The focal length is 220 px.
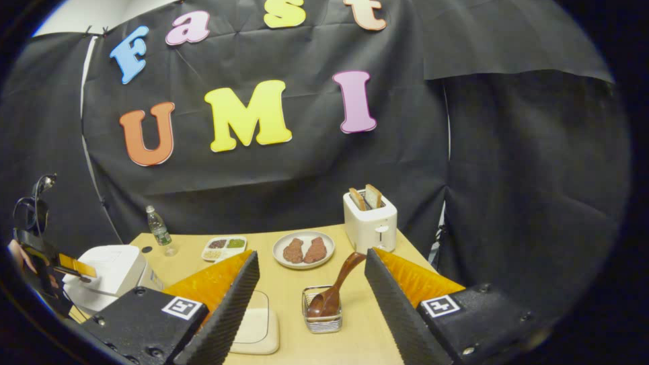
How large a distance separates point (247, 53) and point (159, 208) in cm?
89.0

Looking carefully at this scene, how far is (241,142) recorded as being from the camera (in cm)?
81.9

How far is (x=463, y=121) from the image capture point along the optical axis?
0.80 meters

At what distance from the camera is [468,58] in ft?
2.04

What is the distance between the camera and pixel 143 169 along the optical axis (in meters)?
0.72

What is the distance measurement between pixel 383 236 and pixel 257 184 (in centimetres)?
54.8

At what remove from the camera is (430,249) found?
3.564ft

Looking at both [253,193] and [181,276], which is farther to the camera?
[253,193]

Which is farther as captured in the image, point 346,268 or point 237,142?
point 237,142

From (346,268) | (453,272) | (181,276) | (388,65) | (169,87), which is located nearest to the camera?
(346,268)

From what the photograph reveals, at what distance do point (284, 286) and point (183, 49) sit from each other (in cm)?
113.4

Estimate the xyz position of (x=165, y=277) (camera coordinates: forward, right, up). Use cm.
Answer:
(48.1, -48.8, -35.7)

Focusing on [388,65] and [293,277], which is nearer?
[293,277]

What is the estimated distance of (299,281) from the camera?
51.7 centimetres

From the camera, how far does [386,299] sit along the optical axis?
10.0cm

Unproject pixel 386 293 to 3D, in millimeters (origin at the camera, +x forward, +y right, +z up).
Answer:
(102, 35, -70)

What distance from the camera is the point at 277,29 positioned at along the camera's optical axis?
0.72 metres

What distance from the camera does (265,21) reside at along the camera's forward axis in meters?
0.70

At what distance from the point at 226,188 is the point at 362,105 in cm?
69.8

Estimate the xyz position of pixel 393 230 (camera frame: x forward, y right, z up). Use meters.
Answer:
(0.565, 0.192, -0.150)

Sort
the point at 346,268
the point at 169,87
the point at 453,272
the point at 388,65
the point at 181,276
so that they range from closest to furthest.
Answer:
1. the point at 346,268
2. the point at 181,276
3. the point at 169,87
4. the point at 388,65
5. the point at 453,272

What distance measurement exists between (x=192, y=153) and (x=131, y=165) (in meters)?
0.34

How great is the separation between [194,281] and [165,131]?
0.94 m
